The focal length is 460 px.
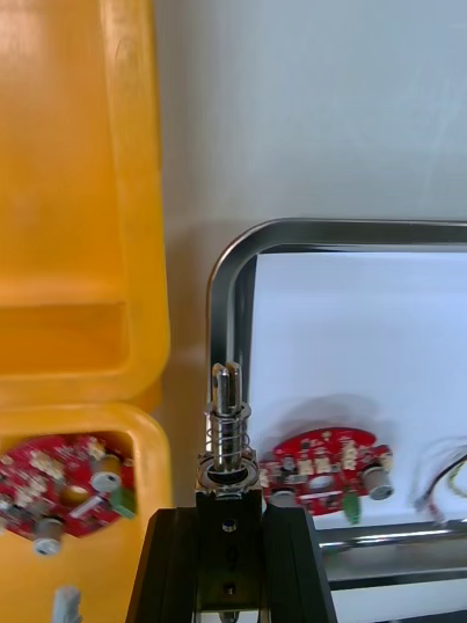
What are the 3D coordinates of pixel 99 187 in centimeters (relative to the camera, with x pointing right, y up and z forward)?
(-6.6, 6.1, 22.2)

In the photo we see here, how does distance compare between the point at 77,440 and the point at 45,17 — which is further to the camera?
the point at 77,440

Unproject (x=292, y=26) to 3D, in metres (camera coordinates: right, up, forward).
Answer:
(0.027, 0.131, 0.206)

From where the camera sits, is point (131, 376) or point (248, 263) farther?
point (248, 263)

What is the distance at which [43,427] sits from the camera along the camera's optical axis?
195 mm

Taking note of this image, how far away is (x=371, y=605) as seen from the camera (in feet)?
1.242

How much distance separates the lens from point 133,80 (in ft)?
0.485

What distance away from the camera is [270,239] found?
0.212 metres

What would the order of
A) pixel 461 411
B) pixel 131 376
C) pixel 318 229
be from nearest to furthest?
pixel 131 376, pixel 318 229, pixel 461 411

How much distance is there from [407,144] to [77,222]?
0.568 feet

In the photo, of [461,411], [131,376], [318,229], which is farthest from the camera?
[461,411]

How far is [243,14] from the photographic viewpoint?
7.95 inches

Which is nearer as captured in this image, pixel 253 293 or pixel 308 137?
pixel 308 137

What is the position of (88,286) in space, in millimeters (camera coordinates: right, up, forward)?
(-76, 13, 240)

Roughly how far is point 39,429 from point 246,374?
11.8cm

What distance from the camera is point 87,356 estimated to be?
198 mm

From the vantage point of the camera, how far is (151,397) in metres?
0.206

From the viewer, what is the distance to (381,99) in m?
0.223

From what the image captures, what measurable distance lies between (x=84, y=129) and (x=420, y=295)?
20.2 cm

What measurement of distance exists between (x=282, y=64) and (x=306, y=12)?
0.024 metres

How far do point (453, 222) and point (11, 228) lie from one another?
0.217m

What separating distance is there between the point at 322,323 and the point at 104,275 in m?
0.124

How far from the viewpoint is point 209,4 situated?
0.199m
